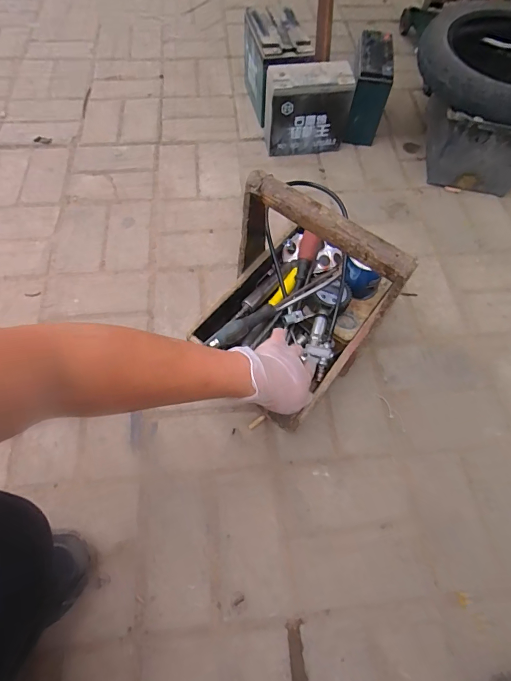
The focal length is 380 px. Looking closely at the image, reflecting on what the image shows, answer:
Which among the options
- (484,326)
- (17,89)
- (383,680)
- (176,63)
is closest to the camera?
(383,680)

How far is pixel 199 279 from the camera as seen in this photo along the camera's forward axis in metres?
0.764

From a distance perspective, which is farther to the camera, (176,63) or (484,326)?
(176,63)

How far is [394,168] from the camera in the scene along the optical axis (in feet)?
3.021

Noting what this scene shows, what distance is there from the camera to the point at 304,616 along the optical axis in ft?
1.662

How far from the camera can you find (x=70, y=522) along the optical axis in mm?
542

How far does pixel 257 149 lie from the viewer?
3.078ft

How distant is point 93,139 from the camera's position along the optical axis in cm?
92.8

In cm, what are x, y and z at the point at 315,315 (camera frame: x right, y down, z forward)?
(9.9, -4.1, 62.6)

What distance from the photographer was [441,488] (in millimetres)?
586

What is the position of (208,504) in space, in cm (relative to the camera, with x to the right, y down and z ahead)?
(-6.9, 24.1, 55.9)

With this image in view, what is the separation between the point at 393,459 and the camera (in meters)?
0.603

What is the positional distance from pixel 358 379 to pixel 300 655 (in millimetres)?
396

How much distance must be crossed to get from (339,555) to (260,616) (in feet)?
0.432

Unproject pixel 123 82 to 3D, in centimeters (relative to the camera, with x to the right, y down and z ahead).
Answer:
(-36.2, -70.5, 104.3)

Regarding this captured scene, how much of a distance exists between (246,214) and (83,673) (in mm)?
624

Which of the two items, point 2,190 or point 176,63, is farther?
point 176,63

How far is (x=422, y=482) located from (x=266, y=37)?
3.143ft

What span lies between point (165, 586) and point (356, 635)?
0.258 meters

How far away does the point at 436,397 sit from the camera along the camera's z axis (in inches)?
25.84

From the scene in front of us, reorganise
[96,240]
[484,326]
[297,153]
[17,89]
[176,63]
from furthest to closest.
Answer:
1. [176,63]
2. [17,89]
3. [297,153]
4. [96,240]
5. [484,326]

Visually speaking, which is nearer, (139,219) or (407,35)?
(139,219)

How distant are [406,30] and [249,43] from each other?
0.590 meters
